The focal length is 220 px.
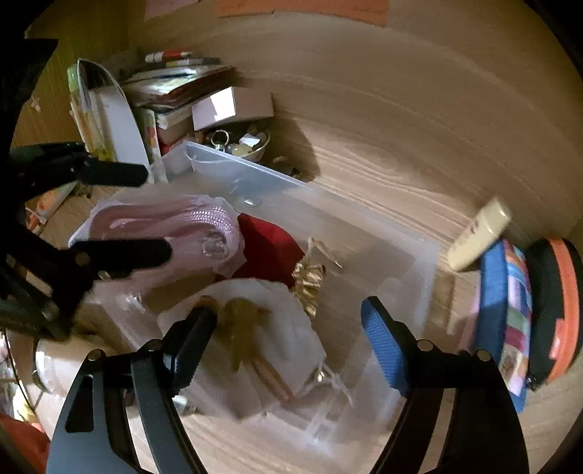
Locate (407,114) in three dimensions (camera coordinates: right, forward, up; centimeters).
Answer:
(11.8, 17.4, 12.6)

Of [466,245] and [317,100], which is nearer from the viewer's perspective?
[466,245]

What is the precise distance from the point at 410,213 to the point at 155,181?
0.293 metres

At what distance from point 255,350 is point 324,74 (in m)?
0.254

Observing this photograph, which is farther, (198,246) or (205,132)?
(205,132)

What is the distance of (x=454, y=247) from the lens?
0.212 m

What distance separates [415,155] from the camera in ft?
0.650

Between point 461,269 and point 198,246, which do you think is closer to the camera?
point 198,246

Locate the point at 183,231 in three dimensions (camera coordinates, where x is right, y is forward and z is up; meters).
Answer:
(-0.077, 0.153, 0.007)

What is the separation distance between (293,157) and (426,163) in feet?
0.562

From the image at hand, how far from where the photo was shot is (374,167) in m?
0.237

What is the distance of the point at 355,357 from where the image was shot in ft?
0.525

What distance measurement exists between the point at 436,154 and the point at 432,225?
3.70 inches

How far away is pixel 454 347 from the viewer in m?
0.159

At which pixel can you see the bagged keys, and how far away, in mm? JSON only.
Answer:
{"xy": [244, 321], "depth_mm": 119}

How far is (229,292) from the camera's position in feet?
0.456

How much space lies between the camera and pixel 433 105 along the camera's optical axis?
0.151m

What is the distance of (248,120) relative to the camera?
0.236 metres
